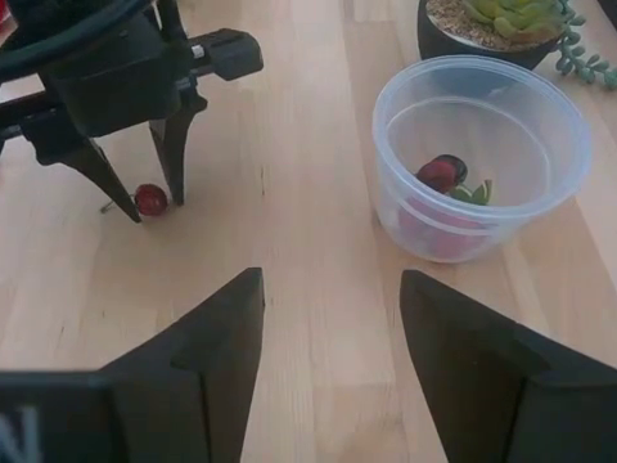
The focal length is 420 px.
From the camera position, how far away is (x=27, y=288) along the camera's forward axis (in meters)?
0.26

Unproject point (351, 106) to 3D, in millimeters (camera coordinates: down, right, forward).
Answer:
(-98, 33, 333)

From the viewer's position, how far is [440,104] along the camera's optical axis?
25.3 cm

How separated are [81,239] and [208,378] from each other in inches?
10.18

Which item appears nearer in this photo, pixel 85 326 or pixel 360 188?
pixel 85 326

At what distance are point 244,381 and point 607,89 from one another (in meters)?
0.38

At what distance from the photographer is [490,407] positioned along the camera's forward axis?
0.07m

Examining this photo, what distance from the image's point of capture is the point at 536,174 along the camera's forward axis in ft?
0.76

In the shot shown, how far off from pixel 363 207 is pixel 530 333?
0.711 feet

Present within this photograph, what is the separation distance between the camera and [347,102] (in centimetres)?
33.6

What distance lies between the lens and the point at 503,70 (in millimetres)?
234

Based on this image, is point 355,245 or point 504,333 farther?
point 355,245

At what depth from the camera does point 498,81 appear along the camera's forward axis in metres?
0.24

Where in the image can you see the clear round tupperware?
(480, 154)

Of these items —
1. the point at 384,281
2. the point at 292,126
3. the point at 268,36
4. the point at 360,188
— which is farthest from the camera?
the point at 268,36

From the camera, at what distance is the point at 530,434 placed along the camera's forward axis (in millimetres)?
59

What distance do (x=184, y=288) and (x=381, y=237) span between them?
0.425 ft

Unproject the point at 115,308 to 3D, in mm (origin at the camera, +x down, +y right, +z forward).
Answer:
(47, -119, 254)
